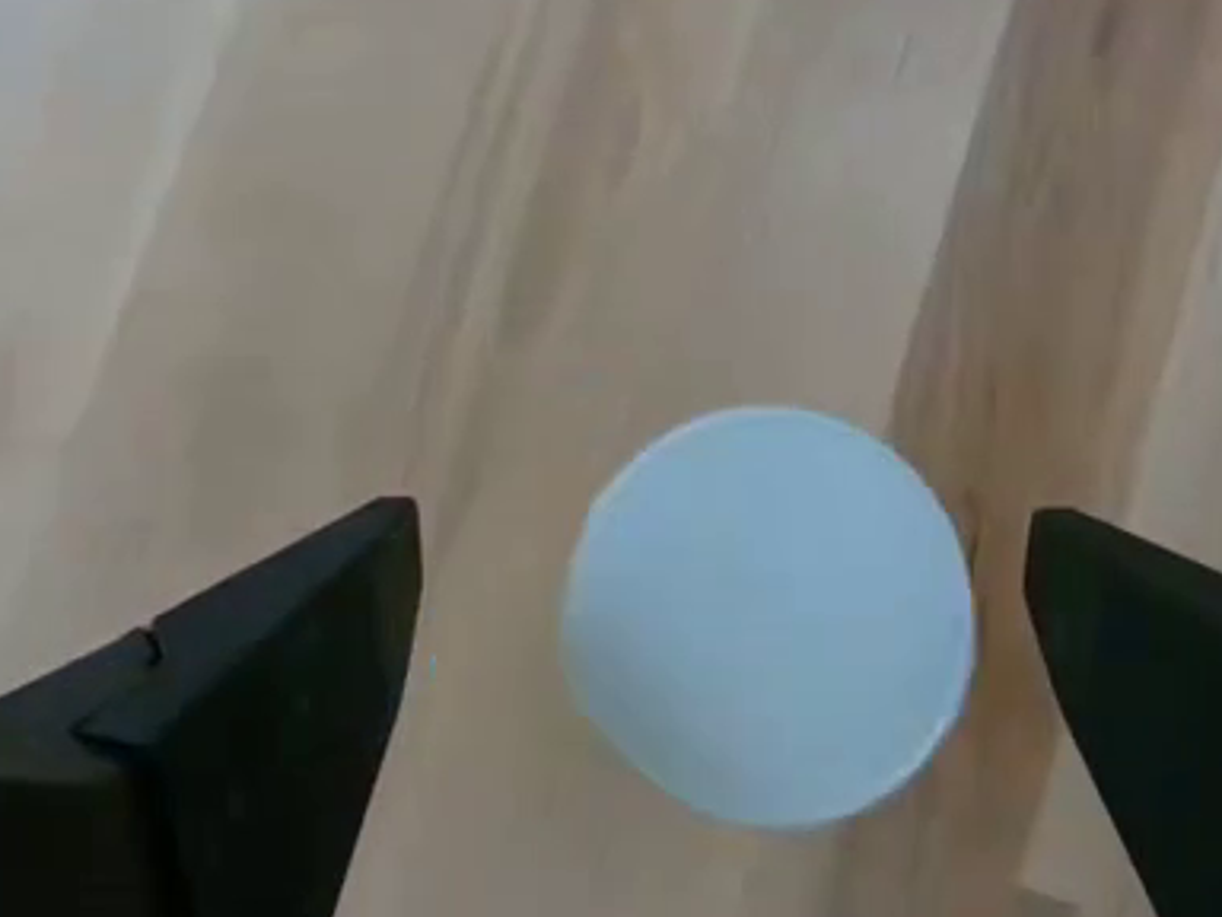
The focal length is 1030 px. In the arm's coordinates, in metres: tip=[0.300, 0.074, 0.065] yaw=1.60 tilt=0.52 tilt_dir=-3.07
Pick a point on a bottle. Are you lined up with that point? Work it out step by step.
Bottle: pixel (771, 616)
Going straight down, the gripper lands at: (740, 561)
Offset right in the picture: about 0.003 m
Offset up in the picture: about -0.006 m
Picture right, in the arm's axes = (cos(yaw), sin(yaw)) = (cos(1.60), sin(1.60)) = (-0.029, 1.000)
Picture up, in the arm's axes = (-sin(yaw), cos(yaw)) = (-1.000, -0.029)
Move = offset right * picture right + offset up * picture up = 0.003 * (-0.029, 1.000) + (-0.006) * (-1.000, -0.029) = (0.006, 0.003) m
Target = tip + move = (0.300, 0.074) + (0.006, 0.003) = (0.306, 0.077) m
Distance to move = sqrt(0.006^2 + 0.003^2) = 0.007 m
Lined up (within 0.02 m)? 0.007 < 0.02, so yes
